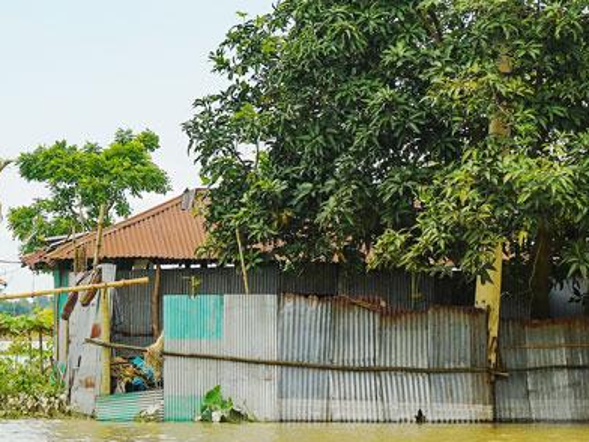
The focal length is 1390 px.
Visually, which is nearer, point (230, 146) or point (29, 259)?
point (230, 146)

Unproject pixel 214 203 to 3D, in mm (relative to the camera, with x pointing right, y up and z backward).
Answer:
(-1140, 244, -19609)

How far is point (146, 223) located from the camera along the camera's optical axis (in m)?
23.9

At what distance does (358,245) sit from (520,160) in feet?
12.3

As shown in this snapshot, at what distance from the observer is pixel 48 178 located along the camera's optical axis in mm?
43177

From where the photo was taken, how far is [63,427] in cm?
1731

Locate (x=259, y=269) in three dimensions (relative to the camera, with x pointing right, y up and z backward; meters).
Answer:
(-0.54, -0.74, -21.12)

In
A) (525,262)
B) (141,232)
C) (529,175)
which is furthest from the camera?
(141,232)

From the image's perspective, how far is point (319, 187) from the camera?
18592mm

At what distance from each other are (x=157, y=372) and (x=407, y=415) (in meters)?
3.29

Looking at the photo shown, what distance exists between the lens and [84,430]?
16.8 meters

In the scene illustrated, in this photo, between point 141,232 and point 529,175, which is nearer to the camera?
point 529,175

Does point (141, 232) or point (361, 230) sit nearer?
point (361, 230)

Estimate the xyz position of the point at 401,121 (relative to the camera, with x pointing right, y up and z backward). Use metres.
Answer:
(1.37, 1.28, -17.87)

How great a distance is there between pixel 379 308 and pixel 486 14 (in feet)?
12.9

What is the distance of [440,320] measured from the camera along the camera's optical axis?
18.0 m

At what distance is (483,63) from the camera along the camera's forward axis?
17.4 m

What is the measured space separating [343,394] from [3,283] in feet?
72.7

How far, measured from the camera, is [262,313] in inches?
690

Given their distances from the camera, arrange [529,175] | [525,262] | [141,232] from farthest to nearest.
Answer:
[141,232] → [525,262] → [529,175]

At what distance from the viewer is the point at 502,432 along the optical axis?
55.0ft

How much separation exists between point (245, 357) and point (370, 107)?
3.60 m

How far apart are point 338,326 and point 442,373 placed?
1493 millimetres
